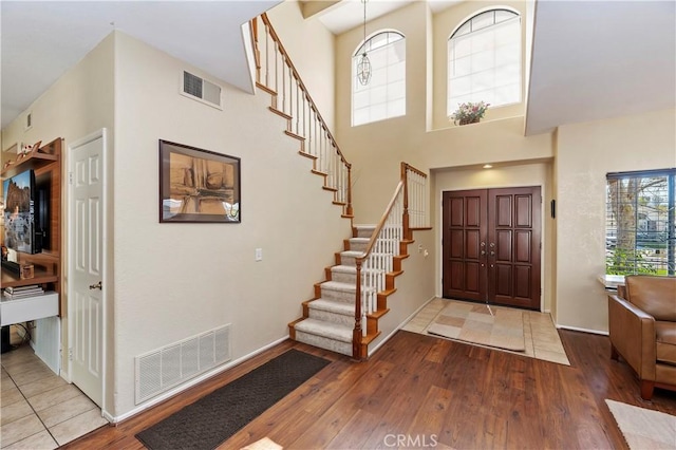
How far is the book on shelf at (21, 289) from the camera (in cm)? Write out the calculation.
Edges: (4, 291), (42, 288)
Actual span: about 35.1 cm
Span in the image = sqrt((42 - 4)^2 + (291 - 288)^2) = 38 px
Focal length: about 290 px
Distance from the camera = focal length * actual span / span in the image = 290 * 35.1 / 38 = 267.9 cm
